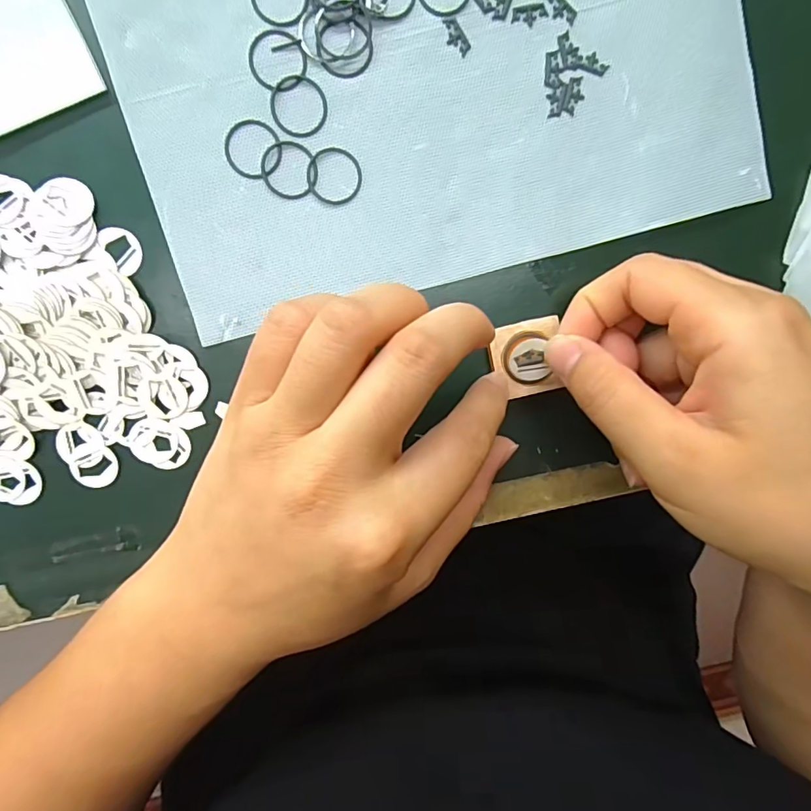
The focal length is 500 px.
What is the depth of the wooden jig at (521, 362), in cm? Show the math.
Opposite edges: (488, 347), (557, 333)
Real span ≈ 2.8 cm
Apparent span = sqrt((557 - 488)^2 + (347 - 333)^2) = 70 px
Distance = focal length * real span / apparent span = 500 * 2.8 / 70 = 20.0 cm
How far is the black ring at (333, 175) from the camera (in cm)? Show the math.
Opposite edges: (334, 146), (334, 206)
Real span ≈ 2.2 cm
Apparent span = 206 - 146 = 60 px
Distance = focal length * real span / apparent span = 500 * 2.2 / 60 = 18.3 cm
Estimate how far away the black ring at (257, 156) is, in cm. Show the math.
Opposite edges: (253, 118), (253, 180)
Real span ≈ 2.2 cm
Apparent span = 180 - 118 = 62 px
Distance = focal length * real span / apparent span = 500 * 2.2 / 62 = 17.7 cm
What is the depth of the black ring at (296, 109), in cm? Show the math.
Opposite edges: (298, 74), (298, 138)
Real span ≈ 2.4 cm
Apparent span = 138 - 74 = 64 px
Distance = focal length * real span / apparent span = 500 * 2.4 / 64 = 18.8 cm
